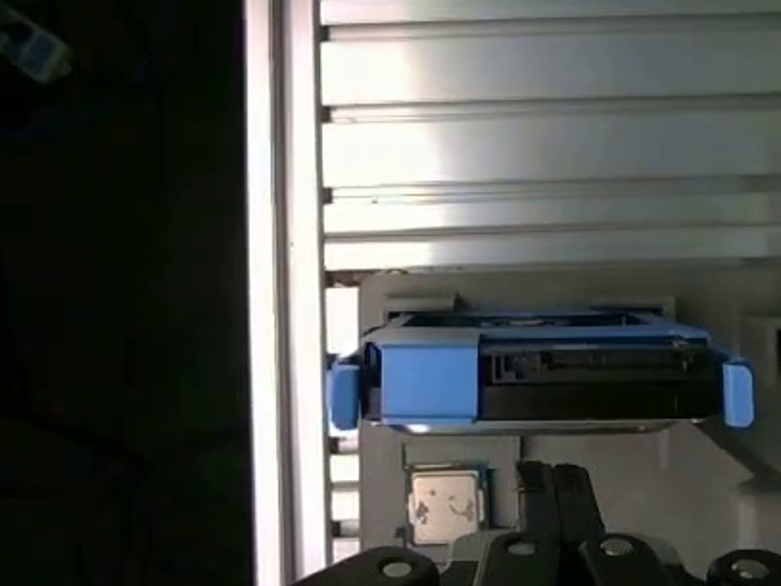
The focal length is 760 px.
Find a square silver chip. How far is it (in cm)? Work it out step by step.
Position in the image: (448, 502)
Opposite edges: (407, 506), (486, 506)
Size in the image = 486 - 407 = 79 px
Actual size ≈ 3.6 cm
Distance = focal length × actual size / size in the image = 760 × 3.6 / 79 = 34.6 cm
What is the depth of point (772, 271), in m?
0.363
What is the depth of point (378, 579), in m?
0.101
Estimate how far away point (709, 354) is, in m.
0.210
